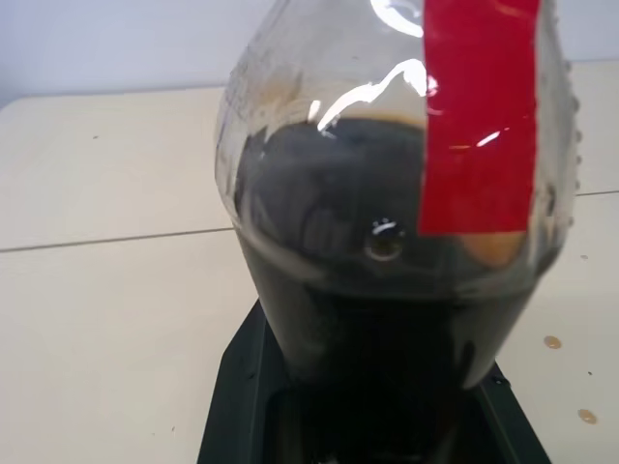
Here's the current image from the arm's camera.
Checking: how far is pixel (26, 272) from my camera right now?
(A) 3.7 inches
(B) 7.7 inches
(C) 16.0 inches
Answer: (B)
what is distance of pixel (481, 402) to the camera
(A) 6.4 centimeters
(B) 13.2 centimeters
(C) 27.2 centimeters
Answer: (A)
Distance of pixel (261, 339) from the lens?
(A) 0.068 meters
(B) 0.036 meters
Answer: (A)
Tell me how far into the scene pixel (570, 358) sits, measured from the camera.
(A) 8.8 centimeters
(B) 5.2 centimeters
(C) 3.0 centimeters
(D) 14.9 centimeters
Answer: (D)
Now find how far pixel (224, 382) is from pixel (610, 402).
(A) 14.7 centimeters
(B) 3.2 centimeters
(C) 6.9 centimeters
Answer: (A)
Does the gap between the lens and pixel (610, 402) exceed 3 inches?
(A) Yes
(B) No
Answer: (A)
